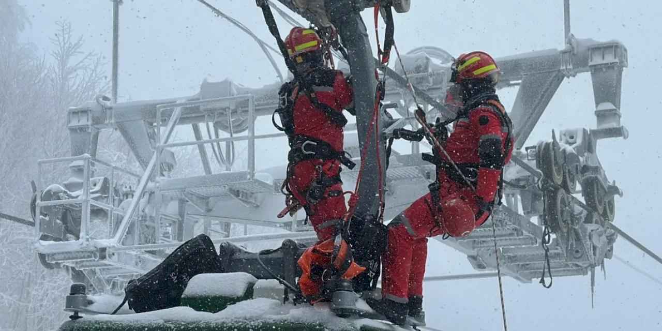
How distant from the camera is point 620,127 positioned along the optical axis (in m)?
10.3

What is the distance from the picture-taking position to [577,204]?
10367 millimetres

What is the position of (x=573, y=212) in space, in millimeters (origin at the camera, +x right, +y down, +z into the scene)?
(2785, 544, 10297)

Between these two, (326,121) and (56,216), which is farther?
(56,216)

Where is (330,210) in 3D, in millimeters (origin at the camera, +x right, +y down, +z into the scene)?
(-1, 260, 5148)

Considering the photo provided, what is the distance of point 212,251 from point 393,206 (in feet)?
17.5

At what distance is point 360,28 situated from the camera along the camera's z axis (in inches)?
187

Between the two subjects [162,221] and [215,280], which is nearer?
[215,280]

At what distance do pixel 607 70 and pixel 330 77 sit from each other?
584 centimetres

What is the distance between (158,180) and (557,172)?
180 inches

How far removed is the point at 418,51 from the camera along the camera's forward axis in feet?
33.3

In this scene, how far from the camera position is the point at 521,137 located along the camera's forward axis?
10180 mm

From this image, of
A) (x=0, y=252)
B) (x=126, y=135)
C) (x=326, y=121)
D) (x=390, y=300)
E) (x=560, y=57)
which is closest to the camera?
(x=390, y=300)

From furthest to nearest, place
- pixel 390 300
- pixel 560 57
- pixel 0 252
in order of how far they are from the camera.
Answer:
1. pixel 0 252
2. pixel 560 57
3. pixel 390 300

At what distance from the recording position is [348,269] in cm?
399

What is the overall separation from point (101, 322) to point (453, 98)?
8.61ft

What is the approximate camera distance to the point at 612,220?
11438 millimetres

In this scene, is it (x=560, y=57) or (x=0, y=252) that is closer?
(x=560, y=57)

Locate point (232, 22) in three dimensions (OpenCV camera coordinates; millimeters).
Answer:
(-999, -1458, 9133)

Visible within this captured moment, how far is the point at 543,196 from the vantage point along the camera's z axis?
987 centimetres

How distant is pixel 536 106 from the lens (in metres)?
10.1

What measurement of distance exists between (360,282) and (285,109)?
132 centimetres

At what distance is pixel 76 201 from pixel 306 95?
5723mm
